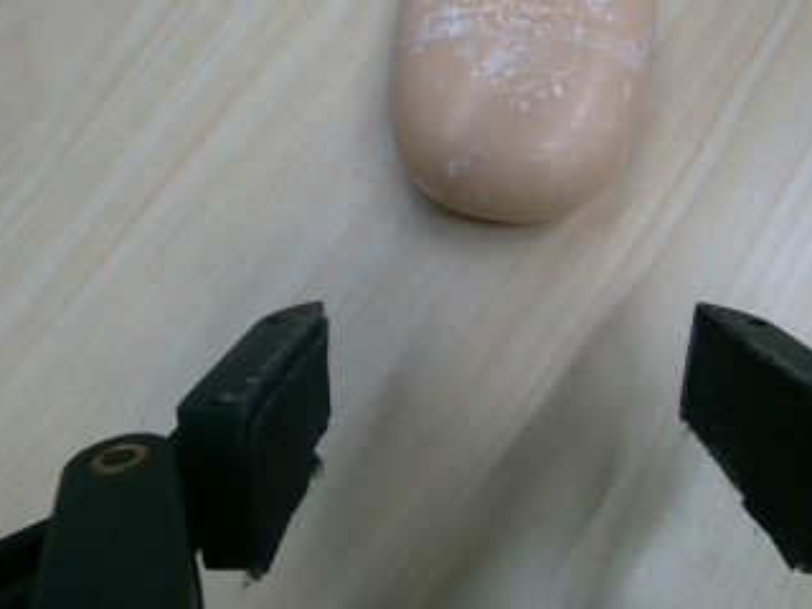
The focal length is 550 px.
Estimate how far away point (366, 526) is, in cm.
12.1
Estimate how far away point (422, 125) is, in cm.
11.6
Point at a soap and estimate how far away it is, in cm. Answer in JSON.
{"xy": [518, 102], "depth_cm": 11.1}
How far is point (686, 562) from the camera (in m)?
0.118
